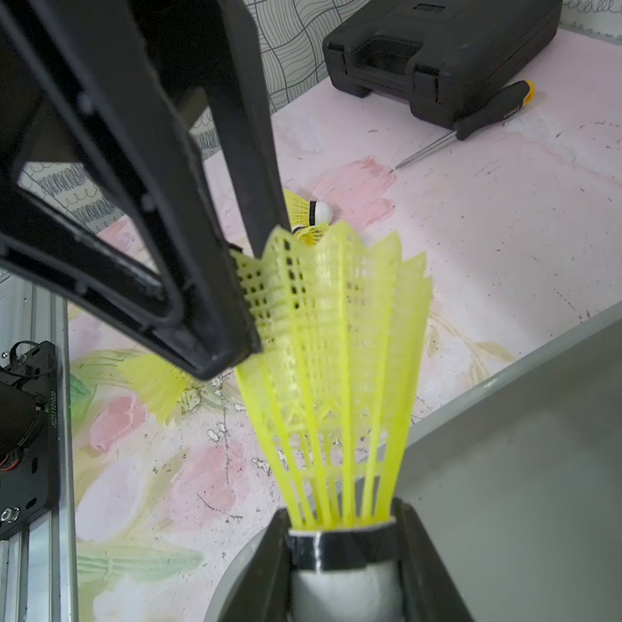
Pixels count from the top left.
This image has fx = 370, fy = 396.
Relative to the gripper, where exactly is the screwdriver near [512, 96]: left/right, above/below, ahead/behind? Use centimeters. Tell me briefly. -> I'd say 17.9 cm right, 11.2 cm up and 37.8 cm forward.
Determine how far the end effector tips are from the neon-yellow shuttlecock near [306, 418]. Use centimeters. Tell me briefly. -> I estimate 3.6 cm.
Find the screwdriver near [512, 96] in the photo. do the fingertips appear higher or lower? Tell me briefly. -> The fingertips are lower in the photo.
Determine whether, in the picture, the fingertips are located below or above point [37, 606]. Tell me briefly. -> The fingertips appear above point [37, 606] in the picture.
